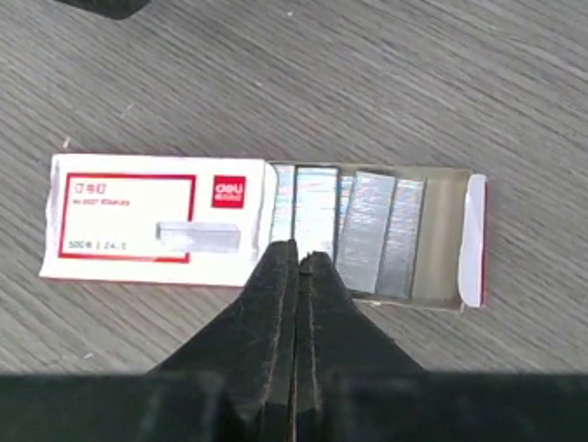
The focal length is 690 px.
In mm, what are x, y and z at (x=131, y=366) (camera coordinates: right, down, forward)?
(-49, 44, 213)

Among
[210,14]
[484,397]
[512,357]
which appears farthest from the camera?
[210,14]

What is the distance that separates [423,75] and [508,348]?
0.282ft

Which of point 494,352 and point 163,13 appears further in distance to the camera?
point 163,13

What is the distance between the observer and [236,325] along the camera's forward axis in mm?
99

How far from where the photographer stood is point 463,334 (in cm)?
20.0

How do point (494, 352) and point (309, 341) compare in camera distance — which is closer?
point (309, 341)

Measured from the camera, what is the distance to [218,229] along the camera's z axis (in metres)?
0.202

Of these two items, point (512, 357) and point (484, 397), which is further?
point (512, 357)

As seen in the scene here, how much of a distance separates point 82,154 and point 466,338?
0.134 meters

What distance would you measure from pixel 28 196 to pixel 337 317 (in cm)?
15.7

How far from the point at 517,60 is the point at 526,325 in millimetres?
81

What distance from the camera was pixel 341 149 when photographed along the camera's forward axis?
213 mm

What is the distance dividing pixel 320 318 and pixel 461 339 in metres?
0.109

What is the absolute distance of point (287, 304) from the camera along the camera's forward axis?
0.108 m

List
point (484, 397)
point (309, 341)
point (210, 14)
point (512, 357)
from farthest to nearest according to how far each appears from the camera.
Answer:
point (210, 14)
point (512, 357)
point (309, 341)
point (484, 397)

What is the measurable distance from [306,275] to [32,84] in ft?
0.497

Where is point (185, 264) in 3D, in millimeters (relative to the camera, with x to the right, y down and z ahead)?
(-31, 13, 202)

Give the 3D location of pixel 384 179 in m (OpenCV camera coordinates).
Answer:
(0.027, -0.013, 0.203)

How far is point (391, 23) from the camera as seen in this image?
0.708 ft

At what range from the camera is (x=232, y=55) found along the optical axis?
0.222m

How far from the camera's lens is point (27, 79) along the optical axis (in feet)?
0.762

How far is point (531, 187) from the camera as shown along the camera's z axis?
202mm
